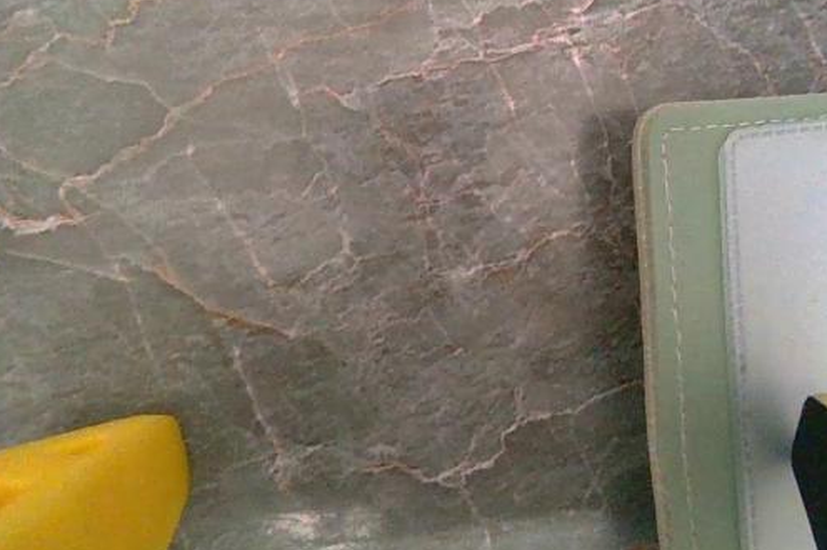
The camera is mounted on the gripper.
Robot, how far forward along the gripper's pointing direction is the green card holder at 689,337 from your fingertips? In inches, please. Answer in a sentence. Along the gripper's pointing direction, the green card holder at 689,337 lies ahead of the fingertips by 0.4 in.
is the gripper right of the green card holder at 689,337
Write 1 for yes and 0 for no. 0
